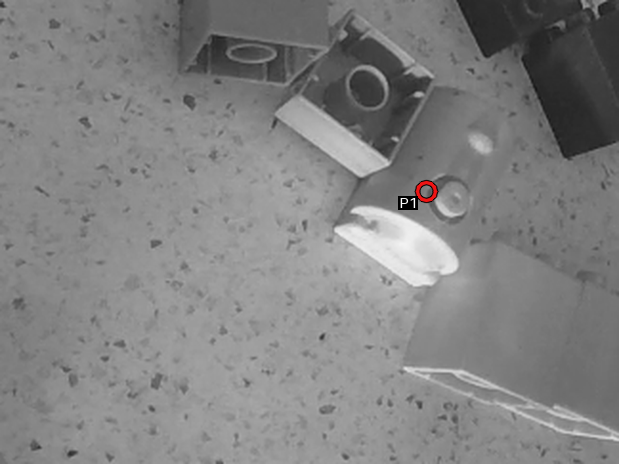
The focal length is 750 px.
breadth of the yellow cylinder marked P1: 1.1 inches.
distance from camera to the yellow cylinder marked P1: 7.8 inches.
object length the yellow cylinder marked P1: 2.1 inches.
